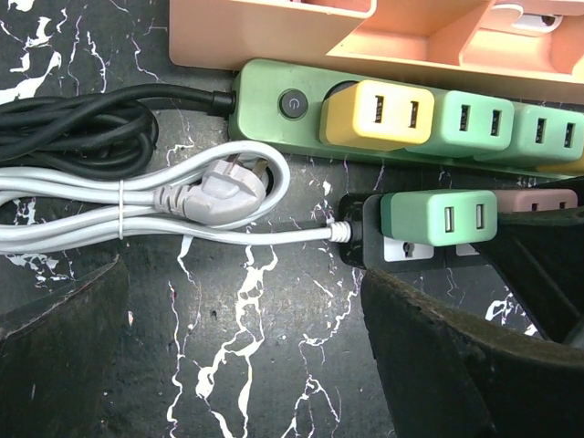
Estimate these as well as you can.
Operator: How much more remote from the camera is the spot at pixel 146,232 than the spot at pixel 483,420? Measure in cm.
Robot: 13.6
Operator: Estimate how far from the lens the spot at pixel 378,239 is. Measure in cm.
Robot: 24.0
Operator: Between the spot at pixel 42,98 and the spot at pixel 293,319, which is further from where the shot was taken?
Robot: spot at pixel 293,319
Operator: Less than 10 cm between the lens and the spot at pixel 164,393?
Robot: no
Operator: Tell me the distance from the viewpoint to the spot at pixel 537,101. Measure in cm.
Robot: 30.6
